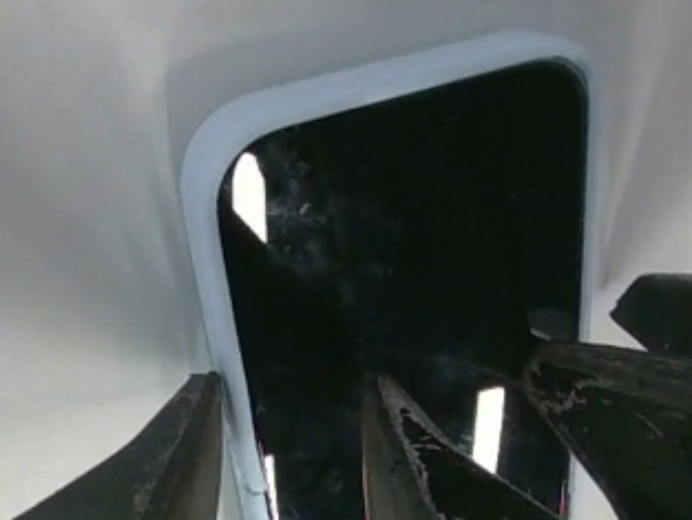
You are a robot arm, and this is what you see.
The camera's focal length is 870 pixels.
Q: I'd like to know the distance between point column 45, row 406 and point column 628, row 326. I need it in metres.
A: My estimate is 0.121 metres.
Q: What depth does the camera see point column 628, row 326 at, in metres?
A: About 0.190 metres from the camera.
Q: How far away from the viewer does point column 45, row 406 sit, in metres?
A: Approximately 0.142 metres.
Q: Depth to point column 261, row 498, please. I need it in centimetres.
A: Somewhere near 16.7 centimetres.
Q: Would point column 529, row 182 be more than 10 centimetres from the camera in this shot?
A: yes
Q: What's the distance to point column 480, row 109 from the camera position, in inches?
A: About 5.9 inches from the camera.
